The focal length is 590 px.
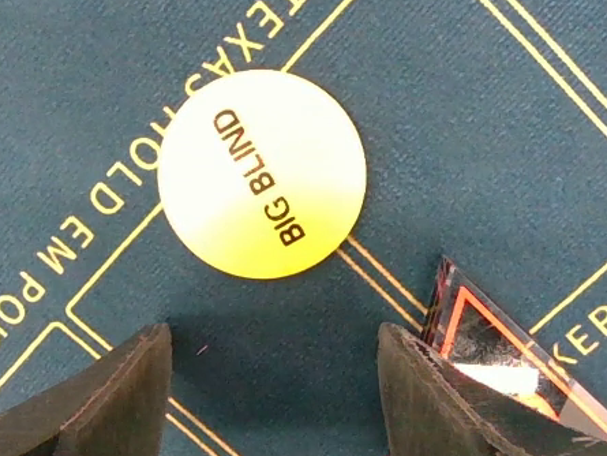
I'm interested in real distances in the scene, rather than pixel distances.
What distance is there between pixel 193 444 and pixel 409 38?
0.115 metres

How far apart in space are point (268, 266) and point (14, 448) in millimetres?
79

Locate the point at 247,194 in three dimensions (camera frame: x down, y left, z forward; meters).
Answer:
(-0.008, 0.013, 0.138)

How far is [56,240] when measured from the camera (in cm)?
14.4

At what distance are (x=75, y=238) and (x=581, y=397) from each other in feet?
0.438

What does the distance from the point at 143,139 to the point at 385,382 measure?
0.082m

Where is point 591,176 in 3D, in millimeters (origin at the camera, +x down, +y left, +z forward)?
(-12, -67, 142)

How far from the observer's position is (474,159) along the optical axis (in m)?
0.141

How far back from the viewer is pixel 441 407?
95 mm

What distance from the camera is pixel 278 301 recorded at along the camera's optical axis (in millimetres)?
147

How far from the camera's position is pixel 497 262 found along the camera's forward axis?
146mm

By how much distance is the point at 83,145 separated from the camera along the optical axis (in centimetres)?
14.0

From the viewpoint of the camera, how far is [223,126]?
0.445 feet

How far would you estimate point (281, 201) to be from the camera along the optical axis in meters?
0.138

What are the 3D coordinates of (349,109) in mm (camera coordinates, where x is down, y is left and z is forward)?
(-27, -10, 139)

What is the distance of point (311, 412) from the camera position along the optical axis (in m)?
0.153

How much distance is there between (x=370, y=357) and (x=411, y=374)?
0.113 ft

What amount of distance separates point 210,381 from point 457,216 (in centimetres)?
7.5
